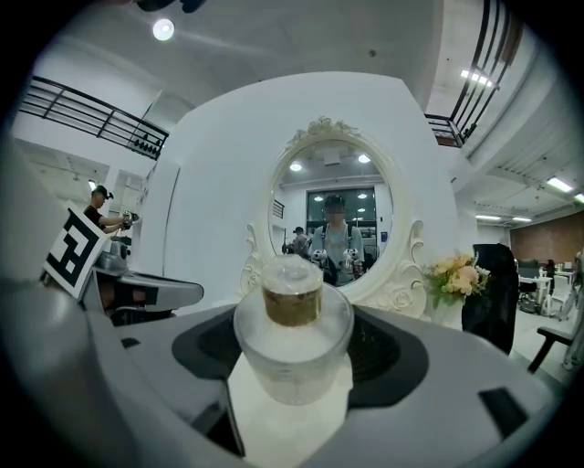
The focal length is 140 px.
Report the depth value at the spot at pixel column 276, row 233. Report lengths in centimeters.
55.2 centimeters.

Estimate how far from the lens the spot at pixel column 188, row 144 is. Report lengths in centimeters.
119.7 centimeters.

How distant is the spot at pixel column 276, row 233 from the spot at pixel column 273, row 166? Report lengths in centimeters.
28.6 centimeters.

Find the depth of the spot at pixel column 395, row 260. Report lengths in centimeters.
33.5 centimeters.

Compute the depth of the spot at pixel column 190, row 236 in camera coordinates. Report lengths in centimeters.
82.1 centimeters.

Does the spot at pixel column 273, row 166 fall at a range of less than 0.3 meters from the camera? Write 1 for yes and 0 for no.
0

